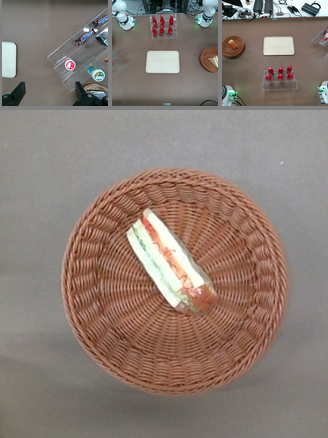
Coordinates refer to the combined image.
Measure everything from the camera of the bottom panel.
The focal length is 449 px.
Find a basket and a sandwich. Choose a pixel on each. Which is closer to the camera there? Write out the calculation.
Basket: at (102, 329), depth ≈ 62.4 cm
Sandwich: at (172, 261), depth ≈ 52.3 cm
Comparison: 52.3 < 62.4
Closer to the camera: sandwich
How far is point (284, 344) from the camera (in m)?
0.649
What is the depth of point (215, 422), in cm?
68.0
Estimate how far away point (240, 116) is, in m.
0.578
